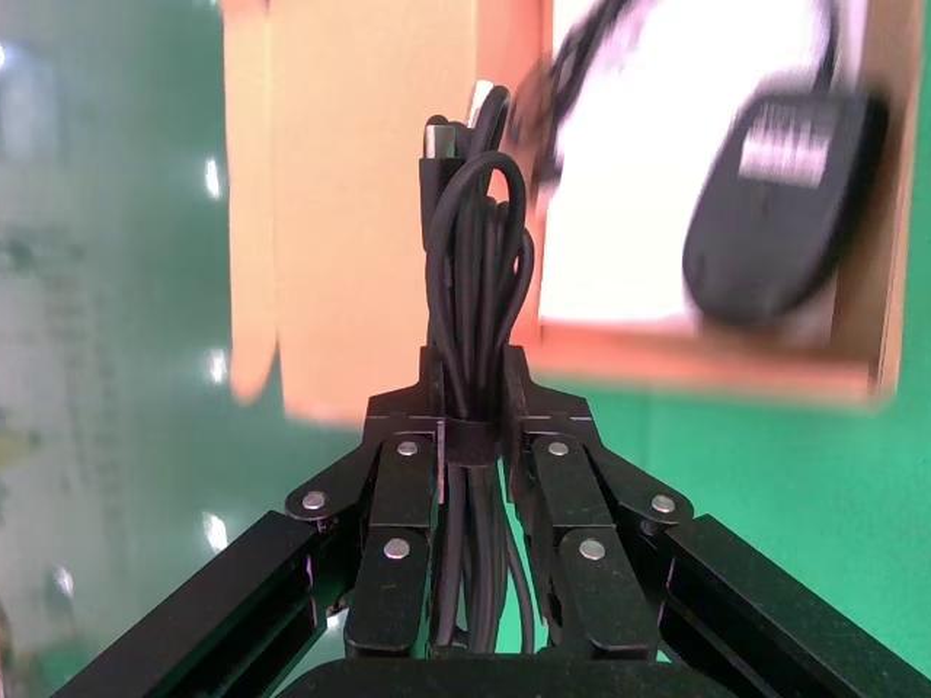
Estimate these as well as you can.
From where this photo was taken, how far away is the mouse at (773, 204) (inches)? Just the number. 9.6
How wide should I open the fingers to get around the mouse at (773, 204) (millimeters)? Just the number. 59
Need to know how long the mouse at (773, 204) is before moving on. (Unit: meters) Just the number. 0.095
